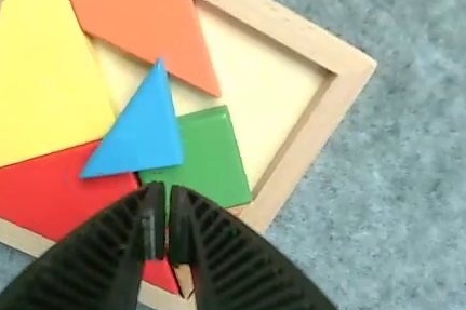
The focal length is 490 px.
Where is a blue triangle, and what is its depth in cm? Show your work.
Pixel: (142, 142)
Endpoints: (118, 116), (182, 161)
Span in the image = √((182 - 118)² + (161 - 116)²) = 78 px
Real span ≈ 2.5 cm
Distance from the camera = focal length · real span / span in the image = 490 · 2.5 / 78 = 15.7 cm
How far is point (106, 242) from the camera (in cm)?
10.3
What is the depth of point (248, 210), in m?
0.176
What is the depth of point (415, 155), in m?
0.175
